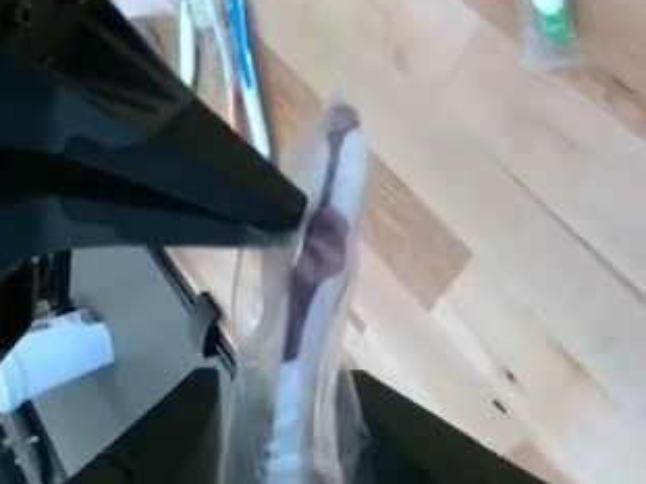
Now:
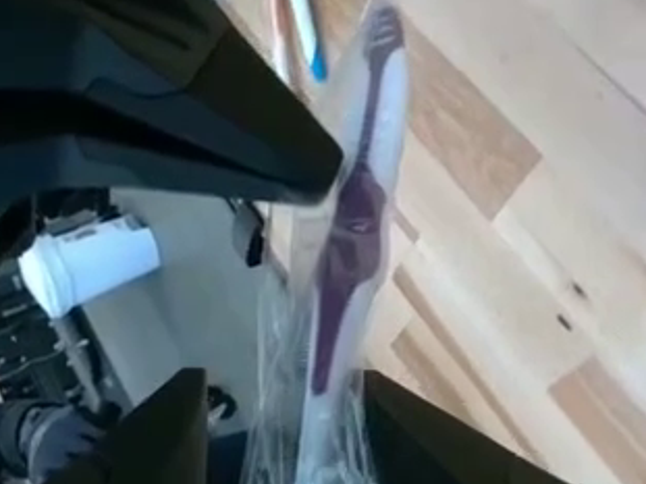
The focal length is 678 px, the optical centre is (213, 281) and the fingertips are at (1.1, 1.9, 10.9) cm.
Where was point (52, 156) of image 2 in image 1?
[38, 218]
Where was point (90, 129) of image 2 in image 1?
[71, 191]
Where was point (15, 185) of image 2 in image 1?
[5, 249]
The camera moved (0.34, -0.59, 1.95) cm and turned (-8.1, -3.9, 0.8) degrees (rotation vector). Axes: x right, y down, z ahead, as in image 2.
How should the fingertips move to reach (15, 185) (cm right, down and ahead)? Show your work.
Same point in image 1: (5, 249)
Lens distortion: small
Without the rotation = (5, 249) rotated by (8.1, 3.9, -0.8) degrees = (51, 156)
Shift in x = 51 − 15 = 36 px
Pixels from centre = 51 − 213 = -162 px
Depth = (focal length × move right − pixels from centre × move ahead) / shift = (678 × 0.34 − (-162) × 1.95) / 36 = (230.52 − (-315.9)) / 36 = 546.42 / 36 = 15.2 cm
Right of the camera = (x − centre x) × depth / focal length = (15 − 213) × 15.2 / 678 = -4.4 cm
Down from the camera = (y − centre y) × depth / focal length = (185 − 281) × 15.2 / 678 = -2.2 cm
From the fingertips = (right, down, depth) − fingertips = (-4.4, -2.2, 15.2) − (1.1, 1.9, 10.9) = (-5.5, -4.1, 4.3) cm
Between the fingers? no
